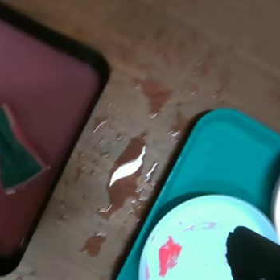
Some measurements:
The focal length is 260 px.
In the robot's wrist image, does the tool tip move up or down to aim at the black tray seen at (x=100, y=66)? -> Up.
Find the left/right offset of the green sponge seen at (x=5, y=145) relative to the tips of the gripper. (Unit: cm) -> 10.7 centimeters left.
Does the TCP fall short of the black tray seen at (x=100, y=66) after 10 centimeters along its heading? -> Yes.
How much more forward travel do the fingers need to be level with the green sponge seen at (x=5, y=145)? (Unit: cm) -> 18.8 centimeters.
